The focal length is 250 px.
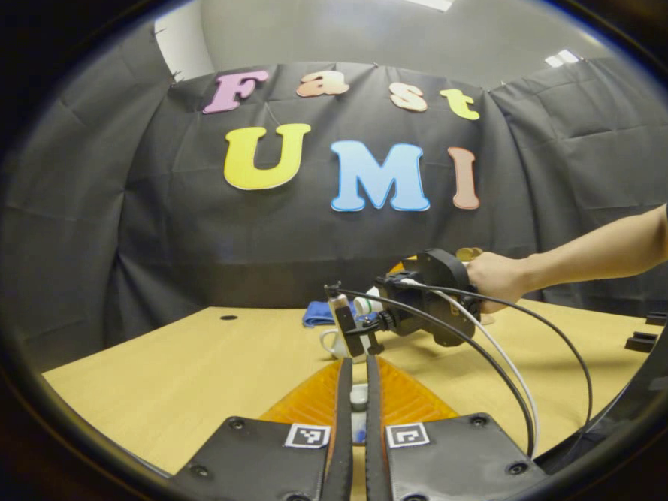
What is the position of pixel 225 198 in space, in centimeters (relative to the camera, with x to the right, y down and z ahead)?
(-41.8, -22.6, 83.9)

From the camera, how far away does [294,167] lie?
2.840ft

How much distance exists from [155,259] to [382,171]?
1.007 meters

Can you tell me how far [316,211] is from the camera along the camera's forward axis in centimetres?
85.6

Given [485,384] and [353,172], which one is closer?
[485,384]

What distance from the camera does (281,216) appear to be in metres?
0.849

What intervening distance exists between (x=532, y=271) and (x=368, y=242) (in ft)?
2.082

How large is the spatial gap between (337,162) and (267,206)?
33.2 cm

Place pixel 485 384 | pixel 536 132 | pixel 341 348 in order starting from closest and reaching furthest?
pixel 485 384
pixel 341 348
pixel 536 132

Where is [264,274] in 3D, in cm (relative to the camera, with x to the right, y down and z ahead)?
(-25.2, 9.7, 84.1)

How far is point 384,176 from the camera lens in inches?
34.48

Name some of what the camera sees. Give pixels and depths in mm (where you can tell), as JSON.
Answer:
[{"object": "teapot lid", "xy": [359, 396]}, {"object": "half-hidden teapot", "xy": [332, 343]}, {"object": "wooden table", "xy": [173, 377], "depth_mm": 287}]

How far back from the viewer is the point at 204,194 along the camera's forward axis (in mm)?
833

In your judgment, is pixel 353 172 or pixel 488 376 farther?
pixel 353 172

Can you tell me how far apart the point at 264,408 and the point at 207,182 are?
2.965 ft

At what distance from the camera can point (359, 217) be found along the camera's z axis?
860 millimetres

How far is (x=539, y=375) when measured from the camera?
0.219m

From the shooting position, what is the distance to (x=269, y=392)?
11.45 inches
